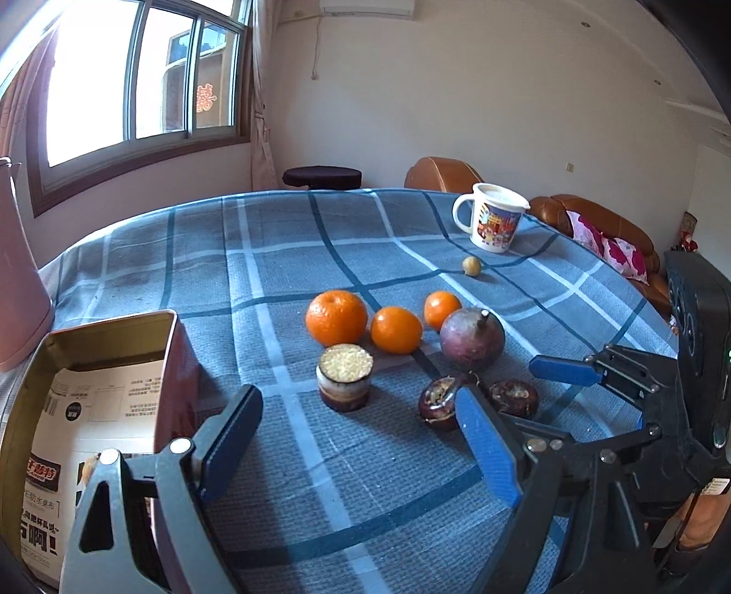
Using depth, how far is point column 587, row 369 from point column 288, row 165?
A. 441.1 cm
B. 263.6 cm

B

Using depth, how far is point column 584, row 227 from point column 532, row 266?
A. 211.6 cm
B. 448.1 cm
C. 652.1 cm
D. 307.9 cm

A

Using depth, how far is point column 223, row 464 from point column 551, row 266?
A. 12.5 cm
B. 24.5 cm
C. 48.2 cm

C

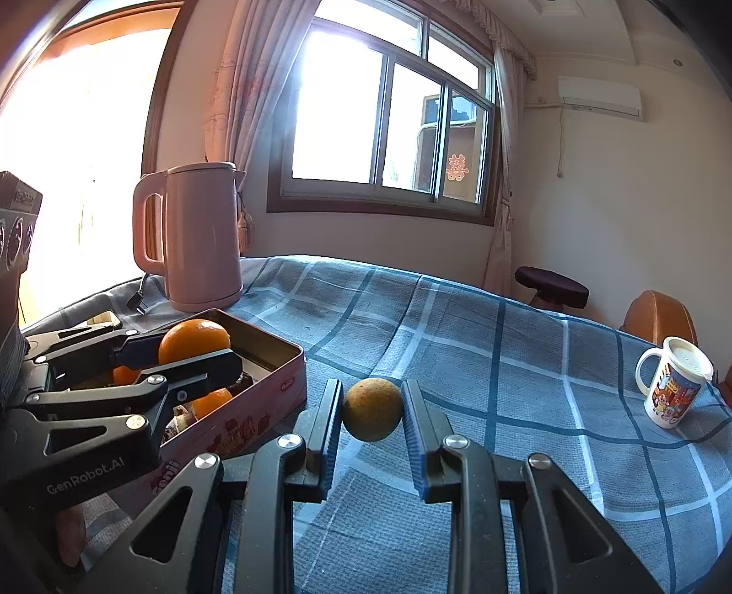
Using depth, how far is point column 600, row 274 from point column 470, row 199?
A. 127.5 cm
B. 86.3 cm
C. 58.5 cm

A

Using depth, how far is point column 352, row 115 from point column 400, row 221?
A. 19.4 cm
B. 67.2 cm
C. 36.1 cm

B

Using depth, how far is point column 494, row 250 from point column 371, row 449?
A. 489.8 cm
B. 234.6 cm

B

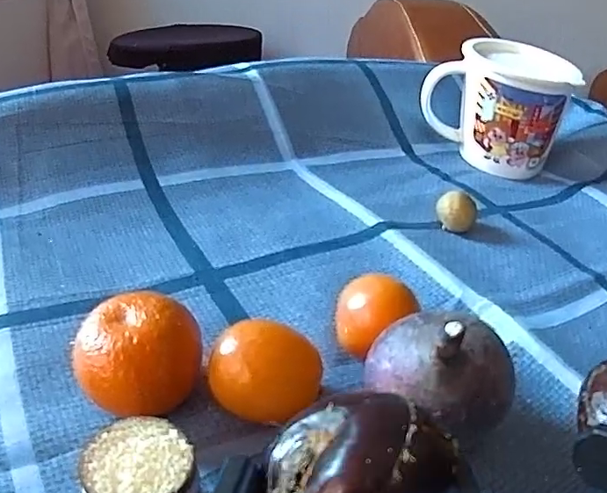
Using depth, how far is point column 8, row 5 from point column 393, row 37?
A. 144.1 cm
B. 67.7 cm

A

Using depth, how far is point column 600, row 96 from point column 72, row 140?
A. 254.0 cm
B. 429.3 cm
C. 725.7 cm

A

Using depth, how far is point column 29, row 188 from point column 343, row 100?
A. 24.9 cm
B. 37.4 cm

A

